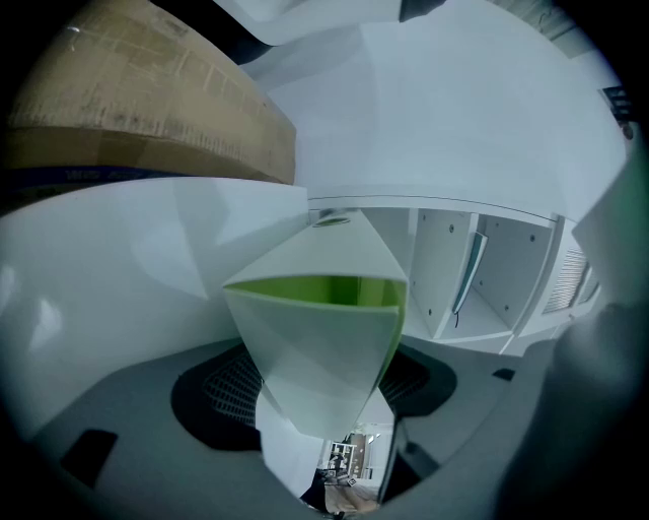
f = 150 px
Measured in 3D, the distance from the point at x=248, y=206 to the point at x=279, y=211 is 4.5 centimeters.
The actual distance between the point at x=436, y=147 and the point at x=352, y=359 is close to 52.3 centimeters.
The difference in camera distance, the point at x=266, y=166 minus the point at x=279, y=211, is 10.2 centimeters.
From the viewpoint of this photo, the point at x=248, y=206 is 10.0 centimeters away.
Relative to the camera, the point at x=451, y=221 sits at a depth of 21.7 centimeters.
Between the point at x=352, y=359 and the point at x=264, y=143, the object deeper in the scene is the point at x=264, y=143.
